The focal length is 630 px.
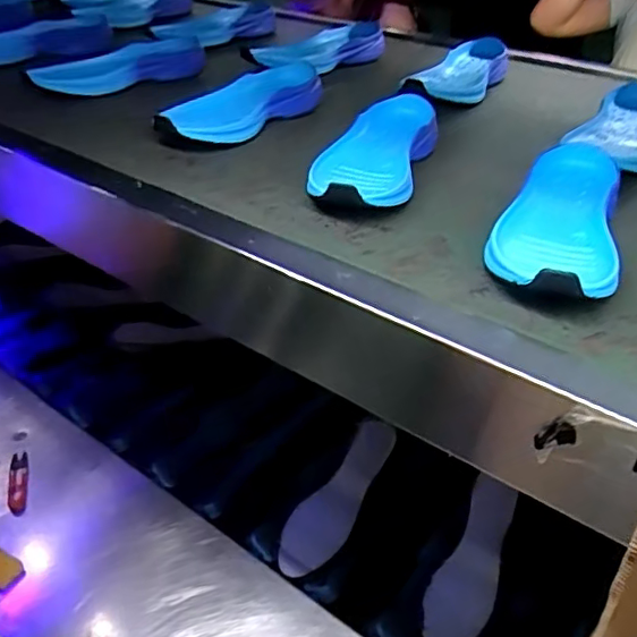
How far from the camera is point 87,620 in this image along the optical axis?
0.698 m

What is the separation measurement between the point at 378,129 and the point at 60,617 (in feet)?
2.081

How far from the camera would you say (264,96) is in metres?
0.755

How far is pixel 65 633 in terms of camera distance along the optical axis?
68.7 cm

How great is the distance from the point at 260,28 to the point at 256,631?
3.164 ft

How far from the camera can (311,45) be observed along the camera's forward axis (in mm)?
978

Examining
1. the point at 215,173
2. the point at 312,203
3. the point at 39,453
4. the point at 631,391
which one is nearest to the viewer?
the point at 631,391

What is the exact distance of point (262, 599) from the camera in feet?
2.345

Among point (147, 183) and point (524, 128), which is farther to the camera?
point (524, 128)

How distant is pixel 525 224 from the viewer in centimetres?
51.9

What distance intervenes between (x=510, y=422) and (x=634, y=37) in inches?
37.92

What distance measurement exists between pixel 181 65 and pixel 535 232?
1.992 ft

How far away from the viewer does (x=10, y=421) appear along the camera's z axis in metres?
0.956

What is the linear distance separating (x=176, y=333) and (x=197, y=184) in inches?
18.32

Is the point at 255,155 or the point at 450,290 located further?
the point at 255,155

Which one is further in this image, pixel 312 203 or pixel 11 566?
pixel 11 566

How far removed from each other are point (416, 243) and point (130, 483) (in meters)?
0.551

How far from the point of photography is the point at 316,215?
1.842ft

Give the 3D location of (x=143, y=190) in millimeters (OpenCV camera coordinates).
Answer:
(-166, -121, 601)

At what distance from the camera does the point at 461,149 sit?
73.7 centimetres

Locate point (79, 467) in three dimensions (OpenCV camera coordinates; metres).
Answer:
(-0.334, 0.209, 0.886)

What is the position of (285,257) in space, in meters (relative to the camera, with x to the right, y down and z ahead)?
(-0.026, -0.047, 0.488)

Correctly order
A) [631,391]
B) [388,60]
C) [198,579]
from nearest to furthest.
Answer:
1. [631,391]
2. [198,579]
3. [388,60]
